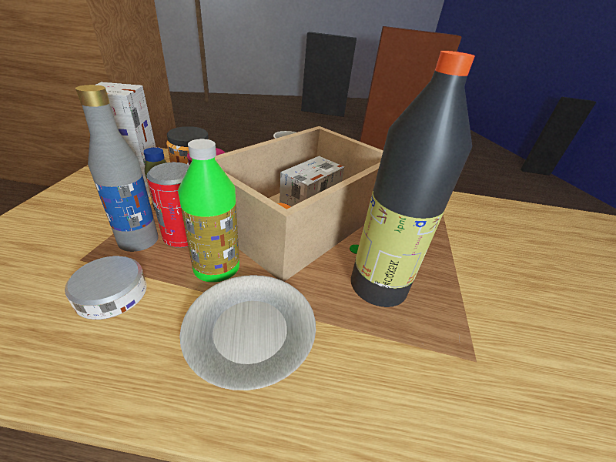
The camera sees the bottle at pixel (209, 215) at a depth of 371 mm.
Depth-wise, the box at pixel (309, 179) exceeds the spot at pixel (123, 312) by 166 mm.
The straight-line distance between the spot at pixel (8, 21) and the bottle at pixel (209, 215) is 1555 mm.
Seen from the camera, the plate at pixel (247, 333) lies at a depth of 376 mm.
By my estimate, the spot at pixel (302, 183) is 538 mm from the camera.
Straight-line distance, the spot at pixel (229, 195) to the plate at pixel (247, 333): 172 mm.
From where the picture was taken, the spot at pixel (118, 55) is about 1304 mm away.
